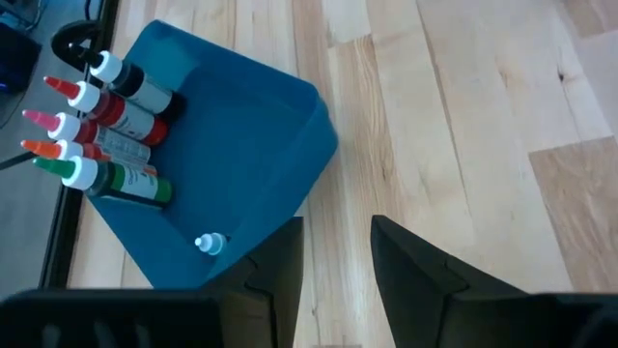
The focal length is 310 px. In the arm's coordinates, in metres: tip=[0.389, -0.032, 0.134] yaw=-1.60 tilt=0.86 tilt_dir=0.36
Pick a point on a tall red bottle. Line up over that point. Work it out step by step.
Tall red bottle: pixel (114, 112)
Where the gripper would land: (404, 275)
Offset right in the image: about -0.250 m
Offset up in the image: about 0.161 m
Image right, in the arm's axes = (cos(yaw), sin(yaw)) = (cos(-1.60), sin(-1.60)) = (-0.029, -1.000)
Image up, in the arm's axes = (-sin(yaw), cos(yaw)) = (1.000, -0.029)
Move = offset right * image right + offset up * image up = -0.250 * (-0.029, -1.000) + 0.161 * (1.000, -0.029) = (0.168, 0.245) m
Goal = tip + move = (0.389, -0.032) + (0.168, 0.245) = (0.557, 0.213) m
Length of the move = sqrt(0.168^2 + 0.245^2) = 0.297 m
Lined up before the move (within 0.02 m)? 0.297 >= 0.02, so no
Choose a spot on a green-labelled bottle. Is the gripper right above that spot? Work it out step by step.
Green-labelled bottle: pixel (106, 179)
Where the gripper would land: (404, 275)
Offset right in the image: about -0.230 m
Offset up in the image: about 0.084 m
Image right, in the arm's axes = (cos(yaw), sin(yaw)) = (cos(-1.60), sin(-1.60)) = (-0.029, -1.000)
Image up, in the arm's axes = (-sin(yaw), cos(yaw)) = (1.000, -0.029)
Move = offset right * image right + offset up * image up = -0.230 * (-0.029, -1.000) + 0.084 * (1.000, -0.029) = (0.091, 0.228) m
Goal = tip + move = (0.389, -0.032) + (0.091, 0.228) = (0.480, 0.196) m
Length of the move = sqrt(0.091^2 + 0.228^2) = 0.245 m
Lined up (within 0.02 m)? 0.245 >= 0.02, so no
